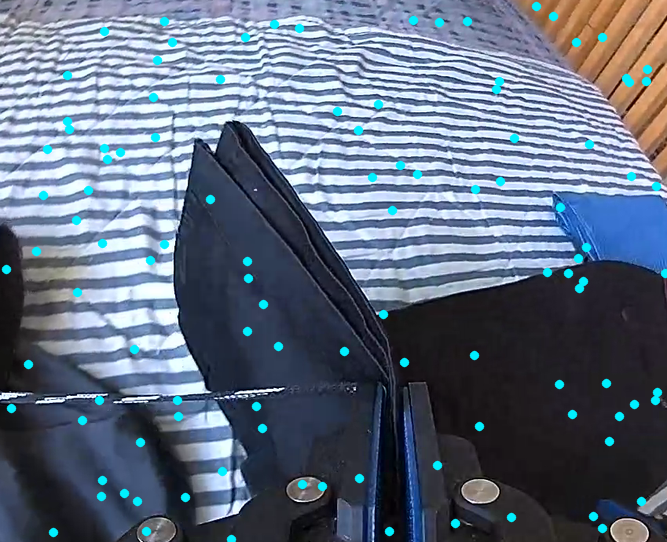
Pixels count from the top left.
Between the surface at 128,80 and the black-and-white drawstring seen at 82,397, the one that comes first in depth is the black-and-white drawstring seen at 82,397.
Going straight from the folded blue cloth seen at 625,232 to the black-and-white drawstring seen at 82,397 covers 62.4 cm.
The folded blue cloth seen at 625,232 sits 53.9 cm from the camera.
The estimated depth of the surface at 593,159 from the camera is 65.9 cm.
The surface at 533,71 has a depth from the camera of 78.3 cm.
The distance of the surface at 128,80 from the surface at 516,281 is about 50.9 cm.
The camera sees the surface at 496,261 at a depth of 50.0 cm.
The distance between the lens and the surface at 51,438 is 29.8 cm.
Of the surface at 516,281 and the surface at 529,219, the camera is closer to the surface at 516,281.
